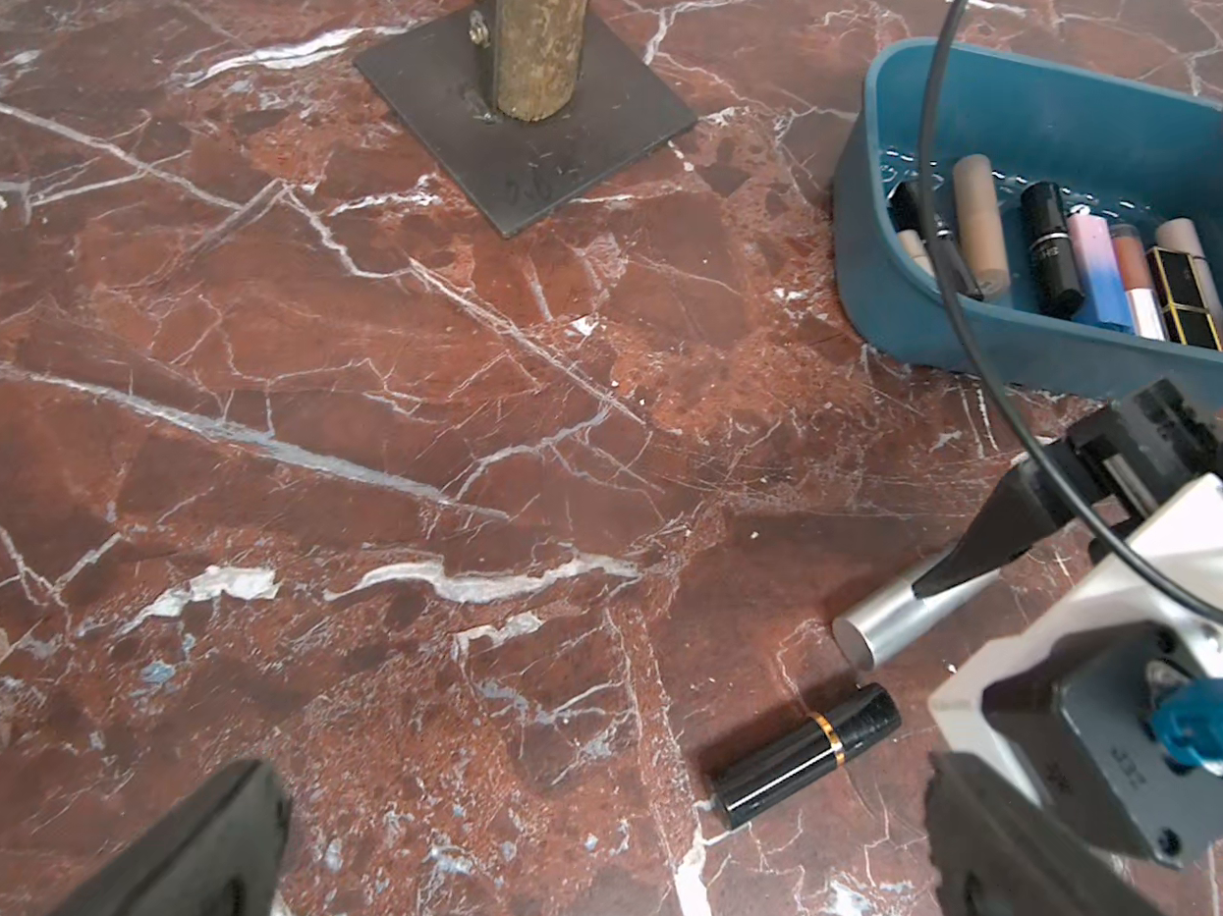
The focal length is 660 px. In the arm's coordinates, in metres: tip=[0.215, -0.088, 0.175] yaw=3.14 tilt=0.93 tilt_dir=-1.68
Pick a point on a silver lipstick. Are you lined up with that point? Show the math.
Silver lipstick: at (900, 611)
Going straight down, the gripper lands at: (534, 772)
Error right in the picture ≈ 0.146 m
Error up in the picture ≈ 0.054 m
Picture right, in the arm's axes = (cos(yaw), sin(yaw)) = (cos(3.14), sin(3.14)) = (-1.000, 0.002)
Picture up, in the arm's axes = (-sin(yaw), cos(yaw)) = (-0.002, -1.000)
Move = error right × picture right + error up × picture up = 0.146 × (-1.000, 0.002) + 0.054 × (-0.002, -1.000) = (-0.146, -0.054) m
Goal = tip + move = (0.215, -0.088) + (-0.146, -0.054) = (0.069, -0.142) m
Distance to move = √((-0.146)² + (-0.054)²) = 0.156 m
Lined up (within 0.02 m)? 0.156 ≥ 0.02, so no
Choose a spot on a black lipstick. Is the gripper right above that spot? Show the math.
Black lipstick: at (804, 755)
Going straight down, the gripper lands at: (534, 772)
Error right in the picture ≈ 0.098 m
Error up in the picture ≈ 0.004 m
Picture right, in the arm's axes = (cos(yaw), sin(yaw)) = (cos(3.14), sin(3.14)) = (-1.000, 0.002)
Picture up, in the arm's axes = (-sin(yaw), cos(yaw)) = (-0.002, -1.000)
Move = error right × picture right + error up × picture up = 0.098 × (-1.000, 0.002) + 0.004 × (-0.002, -1.000) = (-0.098, -0.004) m
Goal = tip + move = (0.215, -0.088) + (-0.098, -0.004) = (0.117, -0.092) m
Distance to move = √((-0.098)² + (-0.004)²) = 0.098 m
Lined up (within 0.02 m)? 0.098 ≥ 0.02, so no
